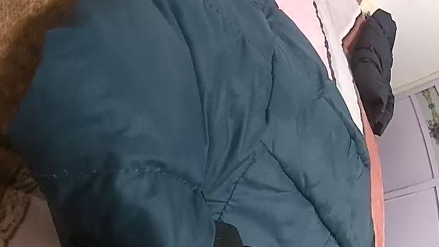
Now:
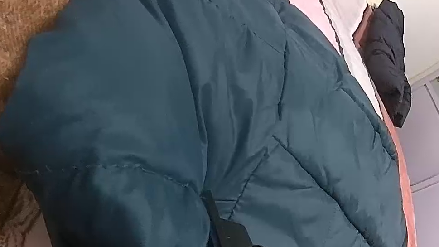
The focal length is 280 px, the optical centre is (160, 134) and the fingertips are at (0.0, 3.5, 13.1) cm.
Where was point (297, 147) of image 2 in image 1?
[281, 152]
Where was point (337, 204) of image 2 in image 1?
[313, 207]
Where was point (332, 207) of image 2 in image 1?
[308, 210]
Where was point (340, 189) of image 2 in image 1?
[316, 193]
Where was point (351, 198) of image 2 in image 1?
[326, 202]
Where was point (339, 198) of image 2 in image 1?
[315, 202]
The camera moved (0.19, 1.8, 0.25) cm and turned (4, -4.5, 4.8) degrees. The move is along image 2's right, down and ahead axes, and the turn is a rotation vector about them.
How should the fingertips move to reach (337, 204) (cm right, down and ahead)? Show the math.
Same point in image 1: (313, 207)
Lens distortion: too large to triangulate
Estimated depth ≈ 20.4 cm
Right of the camera ≈ 15.5 cm
Down from the camera ≈ 6.2 cm
Offset = (right, down, depth) - fingertips = (15.5, 6.2, 20.4) - (0.0, 3.5, 13.1) = (15.5, 2.7, 7.3) cm
Would closing now pinch that exact spot? no
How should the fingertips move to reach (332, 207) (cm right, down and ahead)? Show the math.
Same point in image 1: (308, 210)
Lens distortion: too large to triangulate
Estimated depth ≈ 19.9 cm
Right of the camera ≈ 14.6 cm
Down from the camera ≈ 6.3 cm
Offset = (right, down, depth) - fingertips = (14.6, 6.3, 19.9) - (0.0, 3.5, 13.1) = (14.6, 2.8, 6.8) cm
Would closing now pinch that exact spot? no
